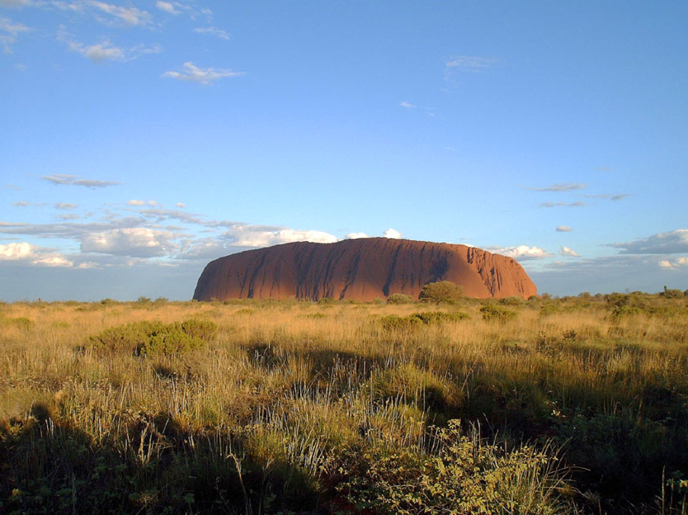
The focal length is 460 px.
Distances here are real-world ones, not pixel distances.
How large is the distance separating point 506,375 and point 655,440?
6.81ft

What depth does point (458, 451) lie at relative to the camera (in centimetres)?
334

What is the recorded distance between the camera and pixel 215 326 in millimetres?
11531

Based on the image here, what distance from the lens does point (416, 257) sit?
258 feet

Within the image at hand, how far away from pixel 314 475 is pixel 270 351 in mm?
5384

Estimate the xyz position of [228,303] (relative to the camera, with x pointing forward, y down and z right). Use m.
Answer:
(40.36, 4.08, -10.20)

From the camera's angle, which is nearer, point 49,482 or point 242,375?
point 49,482

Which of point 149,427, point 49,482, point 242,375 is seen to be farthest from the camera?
point 242,375

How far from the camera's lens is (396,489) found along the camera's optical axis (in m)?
3.13

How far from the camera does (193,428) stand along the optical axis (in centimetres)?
437

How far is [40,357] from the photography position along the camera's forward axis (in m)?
7.59

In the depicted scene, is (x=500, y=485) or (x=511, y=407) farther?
(x=511, y=407)

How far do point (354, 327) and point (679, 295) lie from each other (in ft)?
103

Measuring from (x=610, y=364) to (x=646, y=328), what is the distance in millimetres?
6700

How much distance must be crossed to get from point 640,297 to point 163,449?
110ft

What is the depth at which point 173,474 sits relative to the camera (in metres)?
3.38

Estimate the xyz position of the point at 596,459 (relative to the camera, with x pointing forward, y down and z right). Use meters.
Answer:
(3.58, 1.59, 1.98)

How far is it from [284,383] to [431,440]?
8.07ft

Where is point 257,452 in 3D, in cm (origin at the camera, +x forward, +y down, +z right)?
(365, 156, -68)

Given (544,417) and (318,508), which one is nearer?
(318,508)

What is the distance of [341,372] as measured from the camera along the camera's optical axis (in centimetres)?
662

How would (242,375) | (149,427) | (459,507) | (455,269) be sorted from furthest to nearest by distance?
(455,269) > (242,375) > (149,427) > (459,507)

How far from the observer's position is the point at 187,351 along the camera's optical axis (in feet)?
27.1
